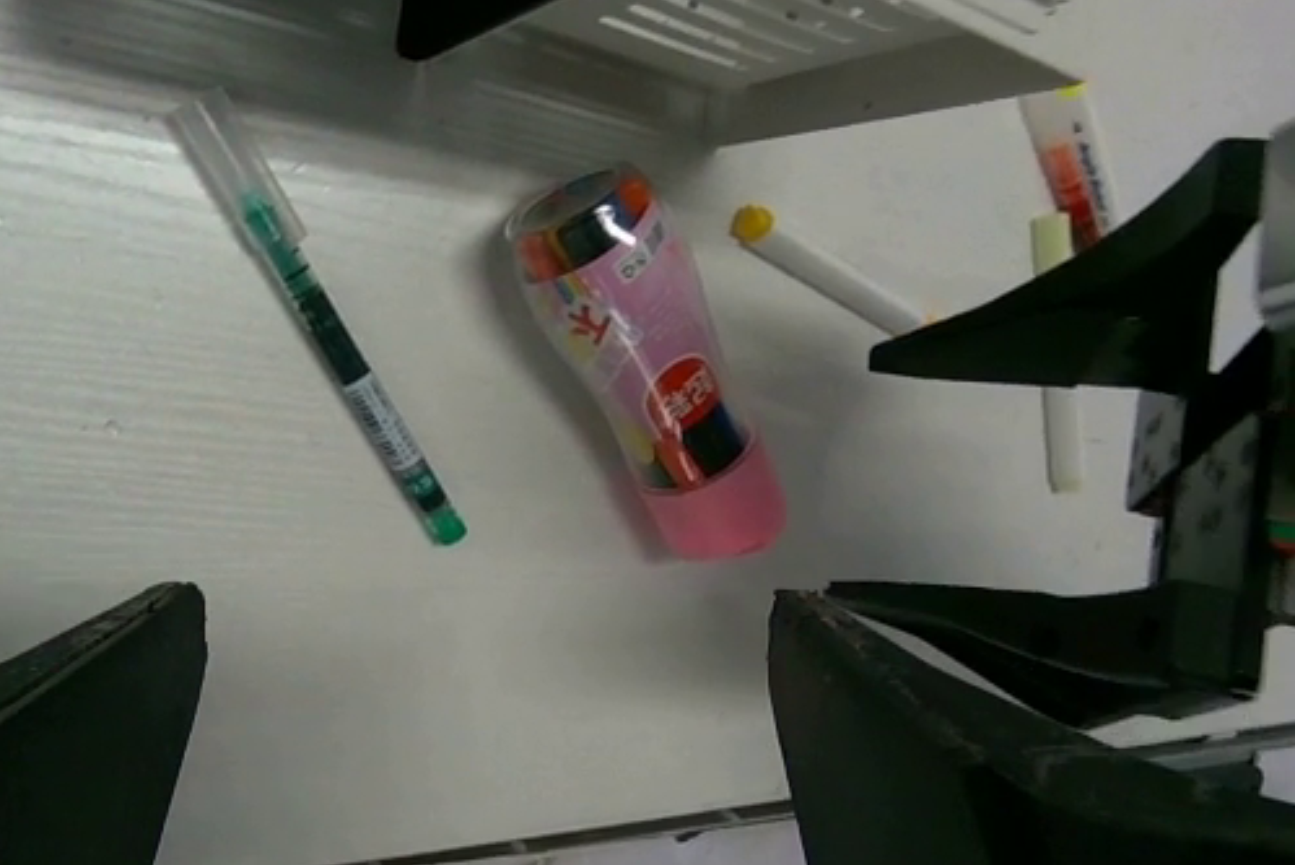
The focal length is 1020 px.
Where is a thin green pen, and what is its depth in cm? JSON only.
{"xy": [240, 180], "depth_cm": 26.3}
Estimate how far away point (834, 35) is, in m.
0.241
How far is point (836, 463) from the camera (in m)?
0.390
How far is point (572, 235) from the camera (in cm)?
27.5
